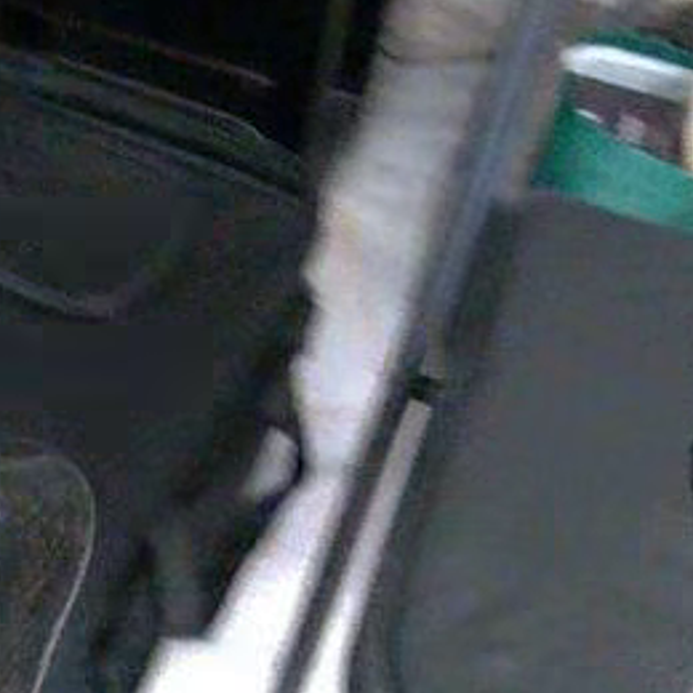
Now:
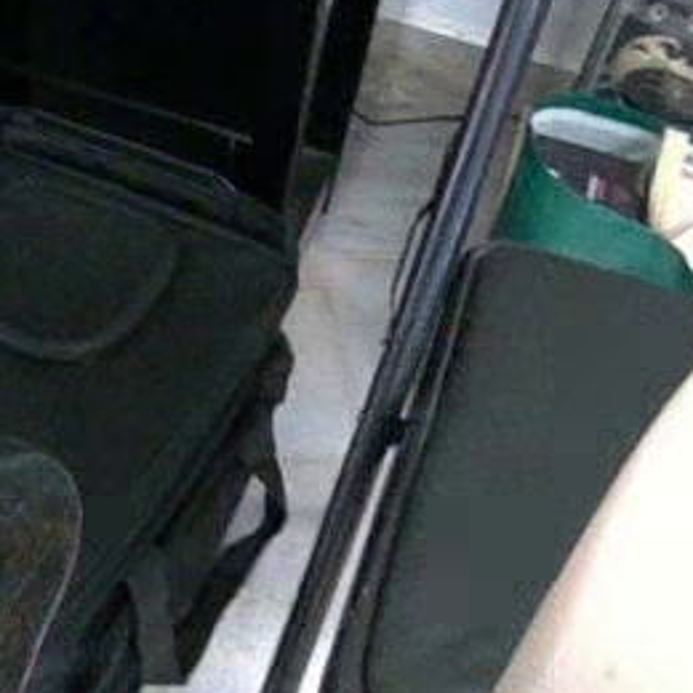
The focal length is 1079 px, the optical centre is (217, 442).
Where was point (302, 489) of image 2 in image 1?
[325, 439]
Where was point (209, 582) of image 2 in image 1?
[230, 535]
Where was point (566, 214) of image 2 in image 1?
[602, 160]
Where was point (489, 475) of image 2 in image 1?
[519, 438]
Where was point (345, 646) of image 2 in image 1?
[369, 615]
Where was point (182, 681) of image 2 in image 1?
[205, 634]
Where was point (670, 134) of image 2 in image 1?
out of view
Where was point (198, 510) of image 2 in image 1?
[219, 464]
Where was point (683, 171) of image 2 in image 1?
out of view
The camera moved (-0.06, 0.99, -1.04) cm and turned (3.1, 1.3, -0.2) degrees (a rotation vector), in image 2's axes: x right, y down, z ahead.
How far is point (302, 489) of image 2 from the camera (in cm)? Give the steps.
Same point in image 1: (325, 439)
Lens distortion: small
Corrected for the turn = (325, 439) rotated by (-3.1, -1.3, 0.2) degrees = (300, 498)
Disparity in y = 498 - 489 = 9 px, too small to triangulate
Depth ≈ 96.3 cm
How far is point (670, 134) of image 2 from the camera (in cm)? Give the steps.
Same point in image 1: out of view, so can't triangulate
Depth ≈ 92.2 cm
